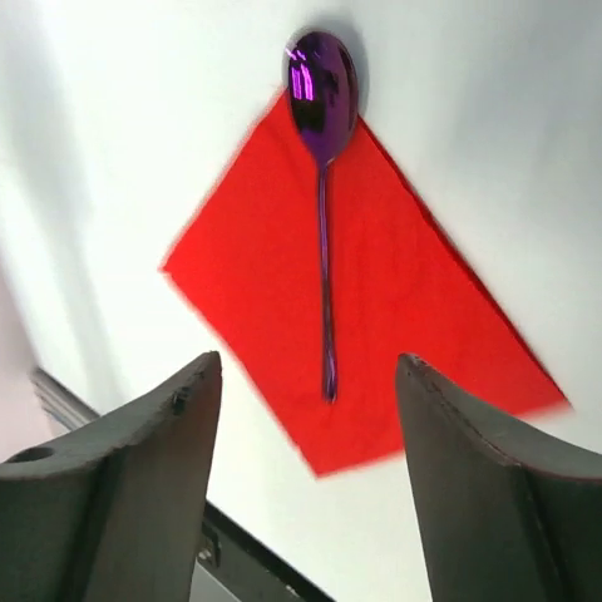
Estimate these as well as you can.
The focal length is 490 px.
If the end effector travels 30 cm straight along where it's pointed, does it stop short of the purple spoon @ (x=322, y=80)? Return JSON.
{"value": false}

